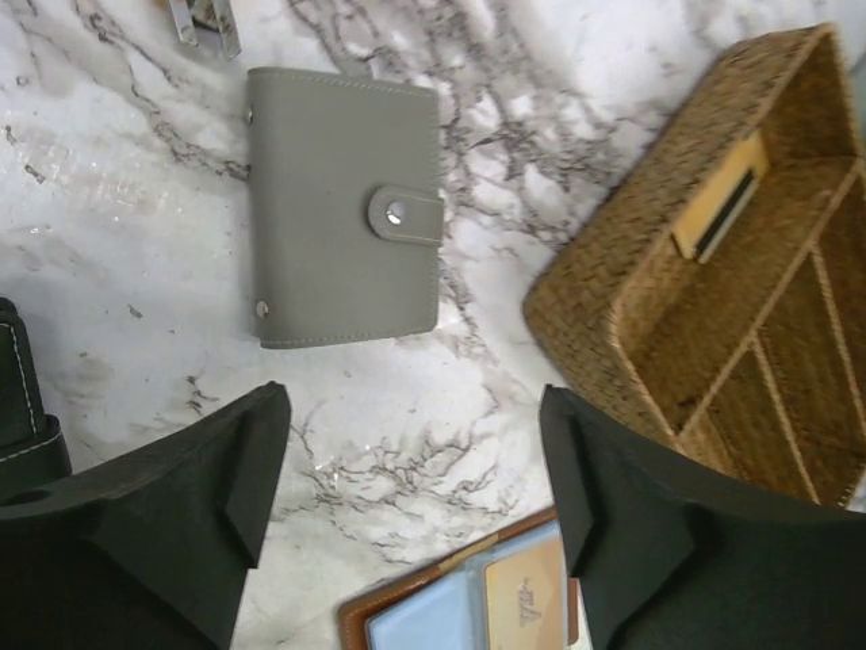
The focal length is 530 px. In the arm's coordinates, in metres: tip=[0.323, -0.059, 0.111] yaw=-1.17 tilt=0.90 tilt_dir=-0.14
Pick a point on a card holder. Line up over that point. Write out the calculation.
Card holder: pixel (344, 148)
Spot straight below the gripper: (299, 348)
Gap right in the image ~ 0.013 m
Gap up in the image ~ 0.081 m
Image right, in the arm's axes = (cos(yaw), sin(yaw)) = (cos(-1.17), sin(-1.17)) = (0.390, -0.921)
Image up, in the arm's axes = (-sin(yaw), cos(yaw)) = (0.921, 0.390)
Move = gap right * image right + gap up * image up = 0.013 * (0.390, -0.921) + 0.081 * (0.921, 0.390) = (0.080, 0.020) m
New position = tip + move = (0.323, -0.059) + (0.080, 0.020) = (0.403, -0.039) m
Distance to move = sqrt(0.080**2 + 0.020**2) = 0.082 m
Lined up already (within 0.02 m)? 0.082 >= 0.02, so no
